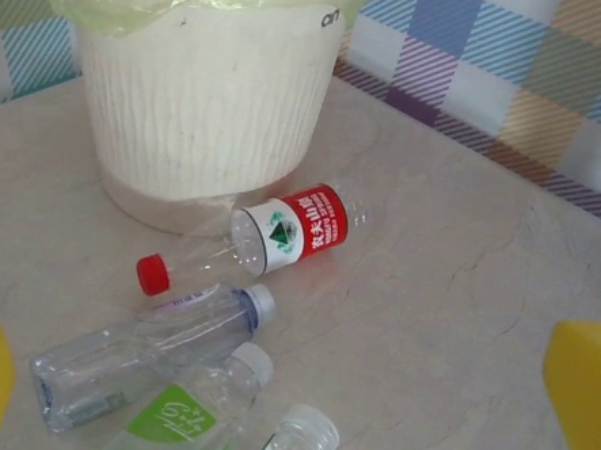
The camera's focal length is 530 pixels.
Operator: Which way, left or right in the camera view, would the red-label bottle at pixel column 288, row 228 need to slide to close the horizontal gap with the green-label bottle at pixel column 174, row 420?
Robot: left
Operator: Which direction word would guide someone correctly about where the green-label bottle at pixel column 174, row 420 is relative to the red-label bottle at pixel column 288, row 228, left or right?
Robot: left
